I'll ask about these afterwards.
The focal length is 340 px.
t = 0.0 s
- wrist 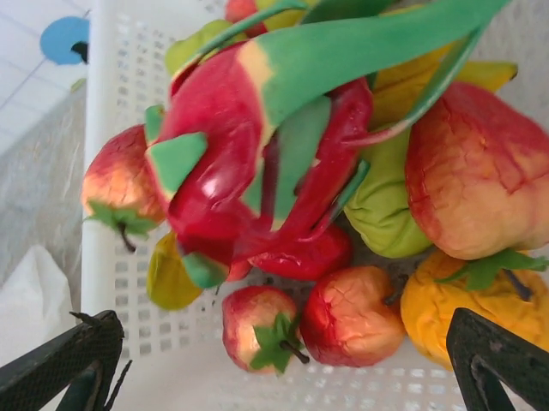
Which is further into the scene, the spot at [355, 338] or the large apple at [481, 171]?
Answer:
It would be the spot at [355, 338].
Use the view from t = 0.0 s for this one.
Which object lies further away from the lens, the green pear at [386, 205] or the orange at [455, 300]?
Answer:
The green pear is farther.
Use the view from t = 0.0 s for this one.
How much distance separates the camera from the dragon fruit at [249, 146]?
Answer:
About 11.3 centimetres from the camera.
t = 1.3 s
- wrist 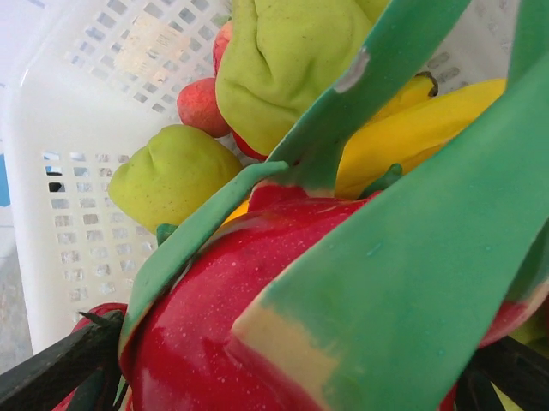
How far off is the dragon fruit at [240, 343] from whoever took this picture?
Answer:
Around 6.4 centimetres.
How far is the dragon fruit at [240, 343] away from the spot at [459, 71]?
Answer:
I get 17.3 centimetres.
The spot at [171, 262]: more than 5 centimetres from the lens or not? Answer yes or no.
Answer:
yes
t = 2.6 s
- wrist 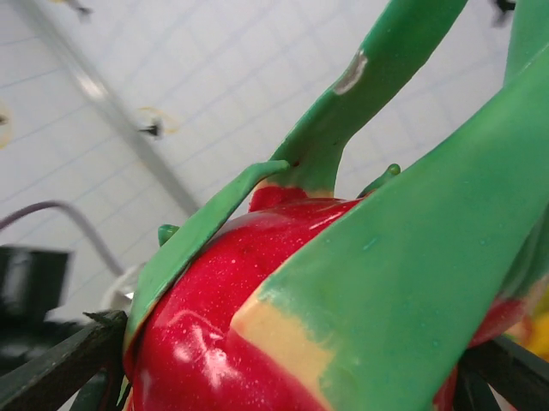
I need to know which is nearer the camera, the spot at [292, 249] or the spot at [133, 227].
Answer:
The nearer one is the spot at [292, 249].
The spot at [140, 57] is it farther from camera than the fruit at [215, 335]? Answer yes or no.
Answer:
yes
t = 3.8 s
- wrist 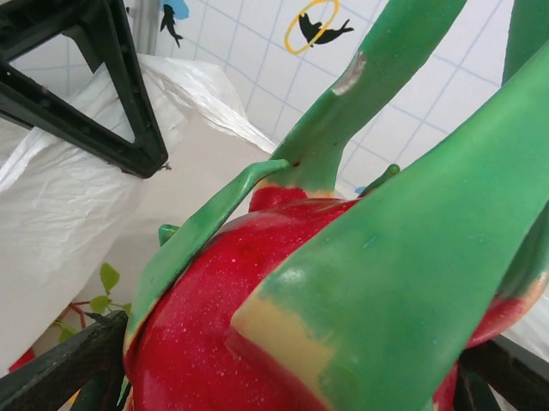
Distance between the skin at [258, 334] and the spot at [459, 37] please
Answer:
It comes to 51.4 centimetres.
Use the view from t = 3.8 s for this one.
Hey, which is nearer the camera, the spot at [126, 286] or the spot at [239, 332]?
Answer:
The spot at [239, 332] is in front.
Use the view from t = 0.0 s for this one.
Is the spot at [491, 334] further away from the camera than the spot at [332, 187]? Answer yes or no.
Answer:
no
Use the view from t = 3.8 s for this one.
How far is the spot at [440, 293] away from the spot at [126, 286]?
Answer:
roughly 34.8 centimetres
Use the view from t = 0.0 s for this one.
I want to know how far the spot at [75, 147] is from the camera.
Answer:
Around 43.6 centimetres.
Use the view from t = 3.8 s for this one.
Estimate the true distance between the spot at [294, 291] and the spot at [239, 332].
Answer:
approx 1.4 centimetres
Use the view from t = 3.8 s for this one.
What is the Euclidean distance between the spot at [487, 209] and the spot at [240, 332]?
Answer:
It's about 5.3 centimetres.
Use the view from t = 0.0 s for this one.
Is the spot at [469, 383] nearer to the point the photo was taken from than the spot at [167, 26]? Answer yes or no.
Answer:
yes
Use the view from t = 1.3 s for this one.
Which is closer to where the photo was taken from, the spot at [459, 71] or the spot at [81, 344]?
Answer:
It's the spot at [81, 344].
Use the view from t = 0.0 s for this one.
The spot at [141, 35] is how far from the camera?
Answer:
I'd say 26.7 centimetres.
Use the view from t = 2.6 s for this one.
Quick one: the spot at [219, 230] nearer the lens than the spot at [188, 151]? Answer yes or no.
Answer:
yes
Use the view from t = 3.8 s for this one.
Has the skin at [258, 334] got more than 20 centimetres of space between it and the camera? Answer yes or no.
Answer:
no
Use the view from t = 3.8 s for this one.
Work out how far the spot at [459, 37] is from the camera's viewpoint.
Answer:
It's about 44.0 centimetres away.
